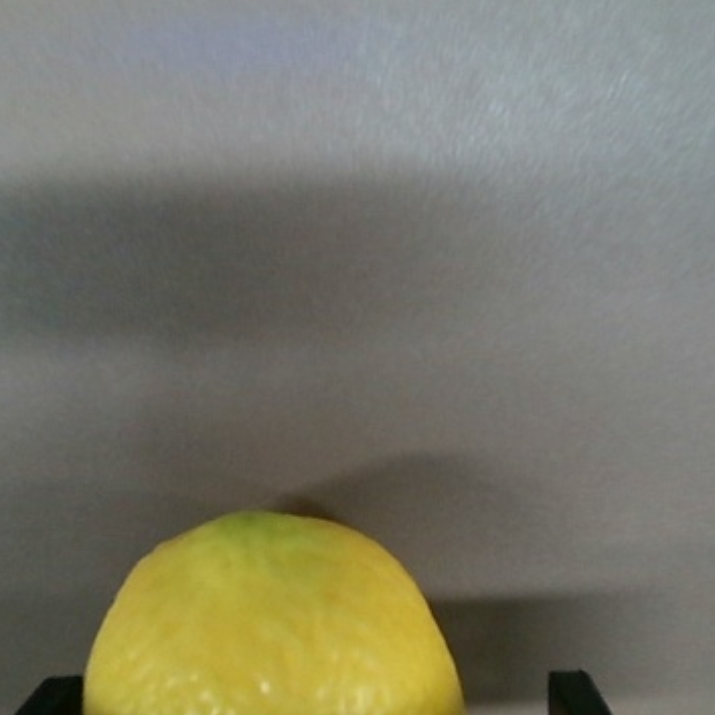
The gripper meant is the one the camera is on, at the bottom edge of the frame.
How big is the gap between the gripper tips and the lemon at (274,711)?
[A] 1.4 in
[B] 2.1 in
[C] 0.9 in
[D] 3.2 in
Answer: B
